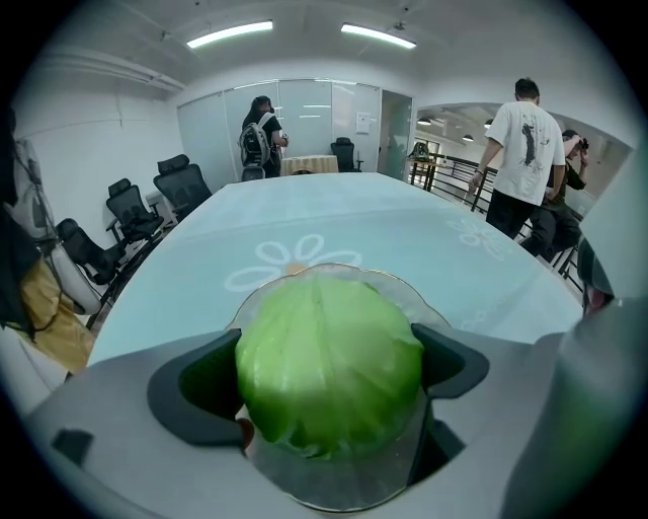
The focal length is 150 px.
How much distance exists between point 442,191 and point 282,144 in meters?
3.252

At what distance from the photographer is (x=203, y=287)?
0.526 ft

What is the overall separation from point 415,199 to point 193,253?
1.812 feet

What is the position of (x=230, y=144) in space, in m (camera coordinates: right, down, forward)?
(-1.740, -2.141, 2.221)

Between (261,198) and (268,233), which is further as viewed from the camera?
(261,198)

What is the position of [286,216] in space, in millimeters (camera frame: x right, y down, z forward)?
(-78, -88, 311)

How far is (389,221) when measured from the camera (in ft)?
0.944

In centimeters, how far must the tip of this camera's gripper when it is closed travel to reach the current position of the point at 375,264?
11.2

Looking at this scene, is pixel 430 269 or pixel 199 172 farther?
pixel 199 172

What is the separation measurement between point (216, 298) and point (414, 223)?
0.353m

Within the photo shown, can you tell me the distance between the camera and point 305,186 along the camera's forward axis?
1.675ft

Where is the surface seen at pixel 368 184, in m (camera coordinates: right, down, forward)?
(0.164, -0.268, 0.515)

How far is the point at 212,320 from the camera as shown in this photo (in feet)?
0.420

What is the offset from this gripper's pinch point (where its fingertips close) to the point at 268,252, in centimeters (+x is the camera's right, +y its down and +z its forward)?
(-8.7, -6.1, 10.5)

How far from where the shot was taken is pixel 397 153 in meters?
3.233

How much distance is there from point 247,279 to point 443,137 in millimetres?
6142

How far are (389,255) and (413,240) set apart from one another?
70mm

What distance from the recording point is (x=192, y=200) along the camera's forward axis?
1166 mm

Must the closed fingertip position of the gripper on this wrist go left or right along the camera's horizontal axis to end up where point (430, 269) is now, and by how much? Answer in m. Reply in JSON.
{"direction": "right", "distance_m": 0.136}

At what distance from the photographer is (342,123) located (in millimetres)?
2426

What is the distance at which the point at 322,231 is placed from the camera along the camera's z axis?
0.259 meters

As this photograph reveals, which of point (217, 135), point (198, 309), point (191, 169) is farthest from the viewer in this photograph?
point (217, 135)

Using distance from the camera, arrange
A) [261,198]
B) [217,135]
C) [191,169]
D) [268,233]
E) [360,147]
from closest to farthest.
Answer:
[268,233], [261,198], [191,169], [217,135], [360,147]

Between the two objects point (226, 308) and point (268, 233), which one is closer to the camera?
point (226, 308)

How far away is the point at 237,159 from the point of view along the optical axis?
2427mm

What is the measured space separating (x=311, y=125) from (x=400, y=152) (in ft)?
7.526
